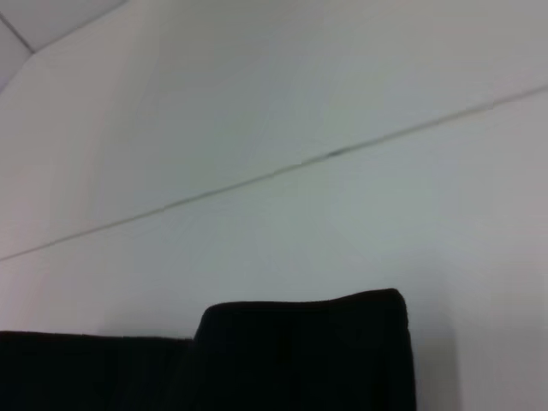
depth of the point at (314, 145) Around 377 mm.
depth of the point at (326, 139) Around 375 mm.
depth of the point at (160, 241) Around 395 mm.
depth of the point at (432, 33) Around 397 mm.
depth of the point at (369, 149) Around 344 mm.
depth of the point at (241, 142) Around 432 mm.
